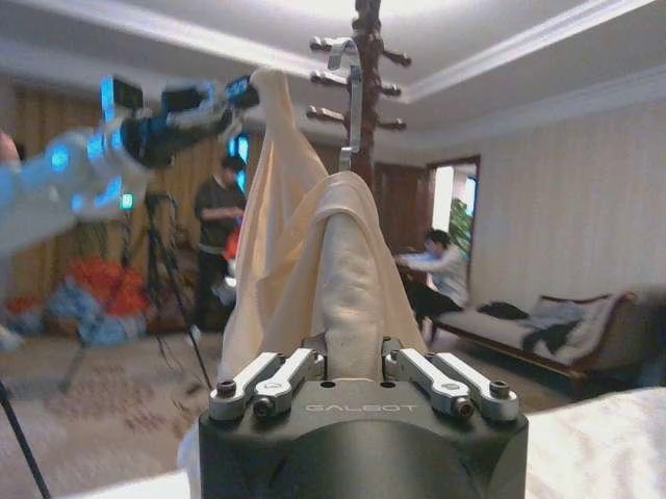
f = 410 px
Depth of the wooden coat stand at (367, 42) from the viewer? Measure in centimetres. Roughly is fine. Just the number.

96

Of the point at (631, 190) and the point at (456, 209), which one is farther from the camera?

point at (456, 209)

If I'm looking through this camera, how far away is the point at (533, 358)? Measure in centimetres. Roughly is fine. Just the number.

307

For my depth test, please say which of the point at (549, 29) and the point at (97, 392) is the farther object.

point at (549, 29)

